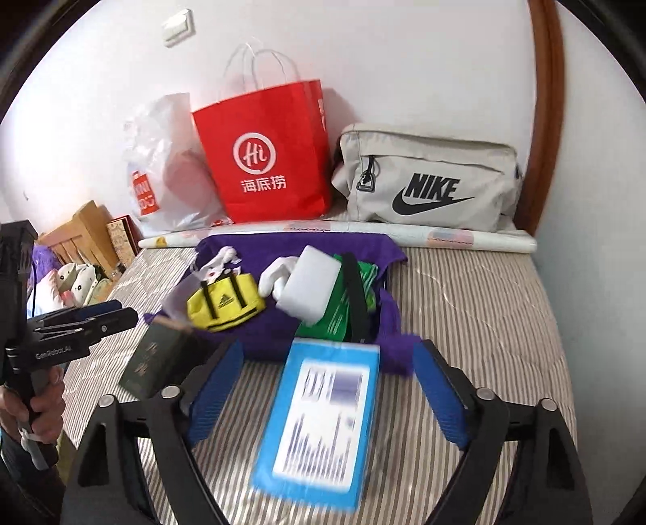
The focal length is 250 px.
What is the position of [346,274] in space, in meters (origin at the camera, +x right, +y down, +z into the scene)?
(0.023, 0.000, 0.321)

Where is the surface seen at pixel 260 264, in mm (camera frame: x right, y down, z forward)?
(-117, -18, 416)

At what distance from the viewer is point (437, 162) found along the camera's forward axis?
0.352m

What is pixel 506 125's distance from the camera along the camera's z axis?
366 millimetres

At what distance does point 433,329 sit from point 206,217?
19.56 inches

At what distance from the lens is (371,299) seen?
0.310 metres

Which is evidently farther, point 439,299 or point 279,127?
point 279,127

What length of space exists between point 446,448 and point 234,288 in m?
0.342

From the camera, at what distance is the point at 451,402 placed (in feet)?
0.237

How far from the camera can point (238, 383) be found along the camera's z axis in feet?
0.904

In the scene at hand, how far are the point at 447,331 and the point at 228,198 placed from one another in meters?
0.482

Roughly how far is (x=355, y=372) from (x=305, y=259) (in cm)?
14.4

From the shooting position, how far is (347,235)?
0.394 m

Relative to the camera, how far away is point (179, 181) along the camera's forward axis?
1.392 feet

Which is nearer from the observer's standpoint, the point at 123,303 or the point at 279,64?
the point at 279,64

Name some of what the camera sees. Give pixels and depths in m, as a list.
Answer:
- blue box (323, 423): 0.182 m
- green packet (339, 315): 0.290 m
- black strap (355, 294): 0.302 m

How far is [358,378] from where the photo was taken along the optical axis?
20.8 cm

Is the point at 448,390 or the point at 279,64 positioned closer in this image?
the point at 448,390
